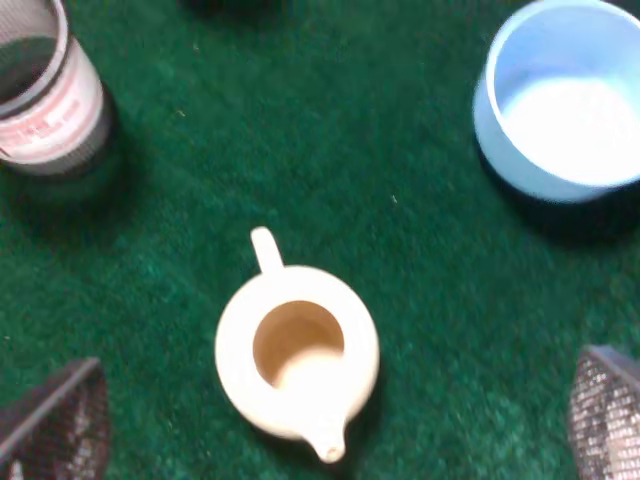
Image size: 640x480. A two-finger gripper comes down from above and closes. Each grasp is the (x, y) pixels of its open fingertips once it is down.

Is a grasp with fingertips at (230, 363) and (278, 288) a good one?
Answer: No

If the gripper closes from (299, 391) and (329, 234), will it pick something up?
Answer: No

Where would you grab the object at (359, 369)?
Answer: [[243, 276], [388, 344]]

